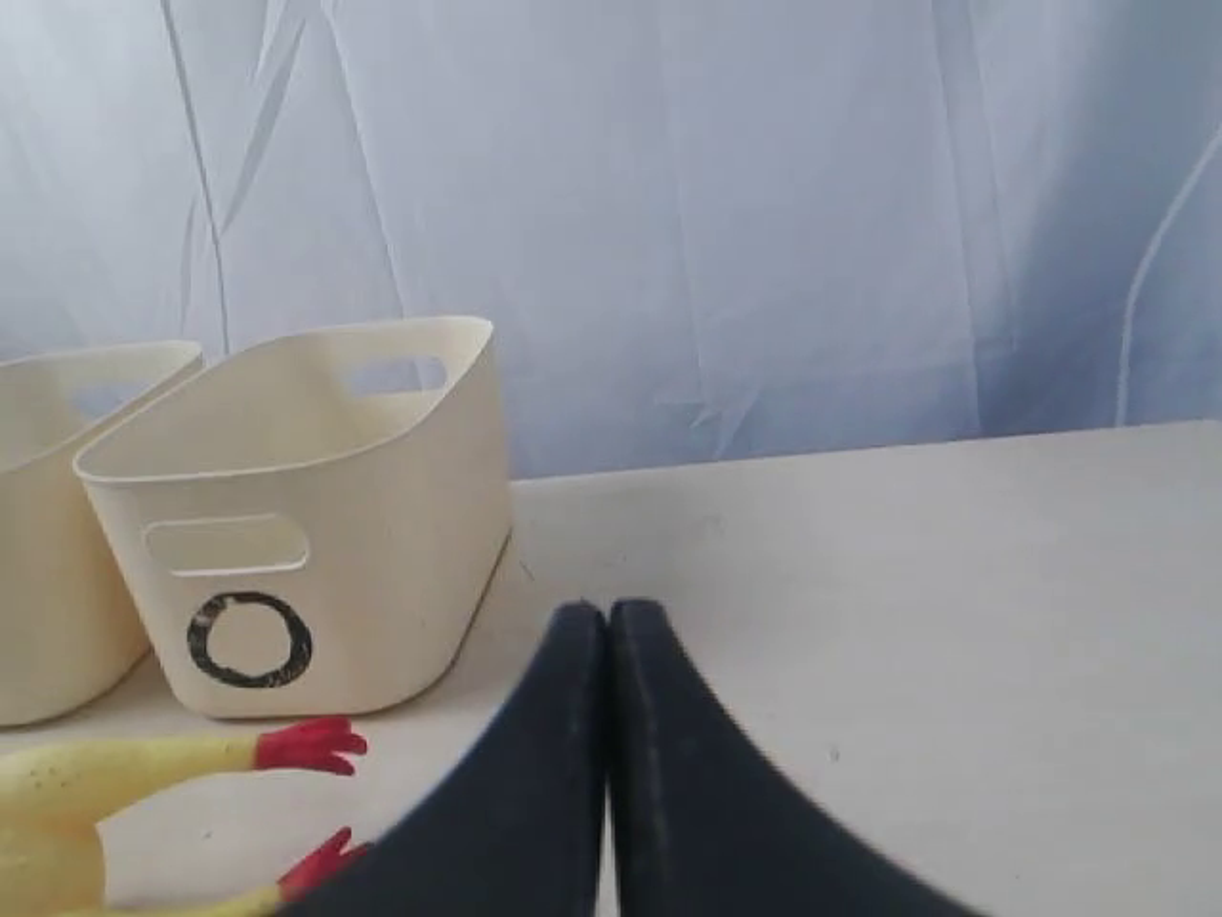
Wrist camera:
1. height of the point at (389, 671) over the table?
1.8 centimeters
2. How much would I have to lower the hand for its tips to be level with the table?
22.7 centimeters
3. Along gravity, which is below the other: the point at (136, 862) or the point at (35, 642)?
the point at (136, 862)
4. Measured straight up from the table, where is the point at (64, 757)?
8.7 centimeters
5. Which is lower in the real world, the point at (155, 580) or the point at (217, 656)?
the point at (217, 656)
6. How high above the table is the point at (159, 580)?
8.6 centimeters
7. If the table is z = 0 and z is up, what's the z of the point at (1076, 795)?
0.0 centimeters
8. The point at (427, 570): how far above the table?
6.5 centimeters
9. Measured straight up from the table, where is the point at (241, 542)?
10.2 centimeters
